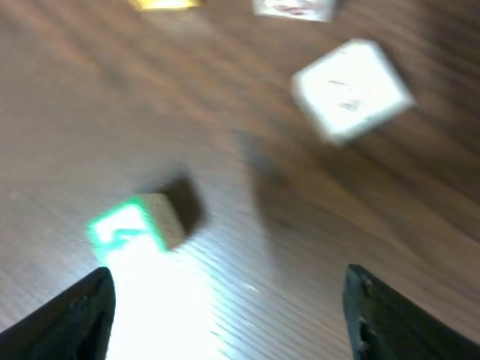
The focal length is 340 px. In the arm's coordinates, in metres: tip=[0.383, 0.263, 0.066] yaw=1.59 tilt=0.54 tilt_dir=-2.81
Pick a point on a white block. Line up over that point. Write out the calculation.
White block: pixel (351, 92)
Where the gripper would land: (249, 255)
Offset right in the image ≈ 0.043 m
Offset up in the image ≈ 0.070 m
Image right, in the arm's axes = (cos(yaw), sin(yaw)) = (cos(1.59), sin(1.59)) = (-0.019, 1.000)
Image up, in the arm's axes = (-sin(yaw), cos(yaw)) = (-1.000, -0.019)
Move = offset right * image right + offset up * image up = 0.043 * (-0.019, 1.000) + 0.070 * (-1.000, -0.019) = (-0.071, 0.042) m
Target = tip + move = (0.383, 0.263) + (-0.071, 0.042) = (0.312, 0.305) m
Distance to move = sqrt((-0.071)^2 + 0.042^2) = 0.082 m
Lined up before moving (within 0.02 m)? 0.082 >= 0.02, so no
